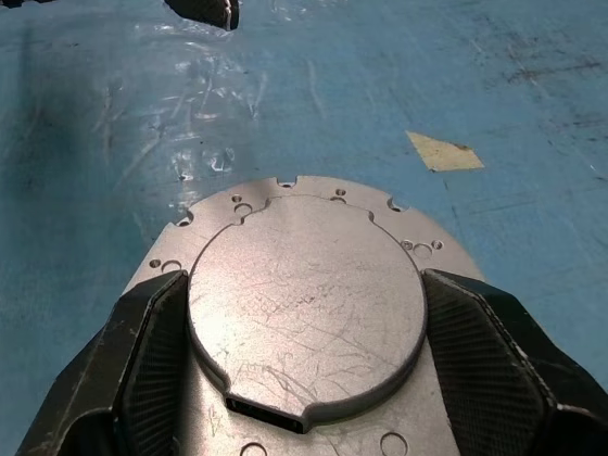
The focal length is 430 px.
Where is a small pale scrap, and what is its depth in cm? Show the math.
Pixel: (440, 155)
Edges: (417, 150), (483, 167)
Apparent span = √((483 − 417)² + (167 − 150)²) = 68 px
Actual span ≈ 2.9 cm
Depth = focal length × actual span / apparent span = 430 × 2.9 / 68 = 18.3 cm
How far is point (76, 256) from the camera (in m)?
0.165
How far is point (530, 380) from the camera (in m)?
0.063
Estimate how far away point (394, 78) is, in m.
0.224
